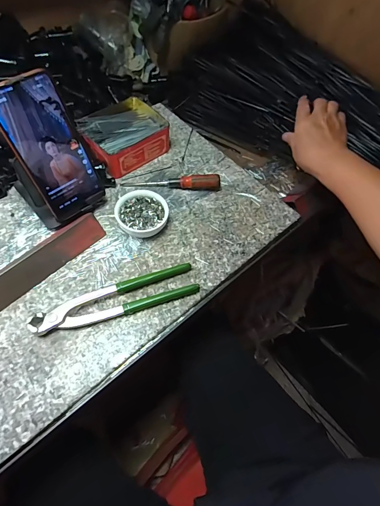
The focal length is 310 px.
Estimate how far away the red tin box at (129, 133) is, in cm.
50.4
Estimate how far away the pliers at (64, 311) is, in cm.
38.0
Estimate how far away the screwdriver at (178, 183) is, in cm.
48.1
